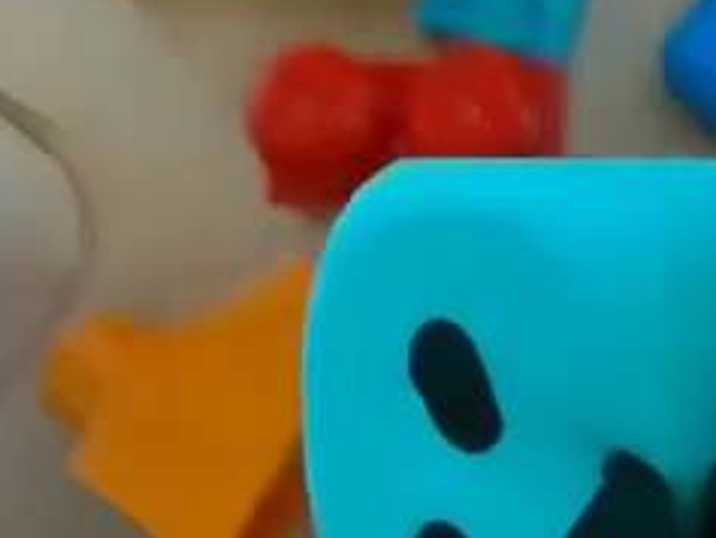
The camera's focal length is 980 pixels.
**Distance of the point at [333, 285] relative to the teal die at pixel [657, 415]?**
Approximately 5.2 centimetres.

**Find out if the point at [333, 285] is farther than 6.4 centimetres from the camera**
Yes.

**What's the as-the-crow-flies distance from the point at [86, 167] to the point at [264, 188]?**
Approximately 4.4 centimetres.

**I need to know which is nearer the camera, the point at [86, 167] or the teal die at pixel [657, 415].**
The teal die at pixel [657, 415].

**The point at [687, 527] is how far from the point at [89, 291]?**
Approximately 18.8 centimetres.

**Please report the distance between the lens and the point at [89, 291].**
Approximately 24.8 centimetres.

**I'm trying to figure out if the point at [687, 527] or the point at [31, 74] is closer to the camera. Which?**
The point at [687, 527].

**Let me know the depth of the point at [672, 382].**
Approximately 9.6 centimetres.

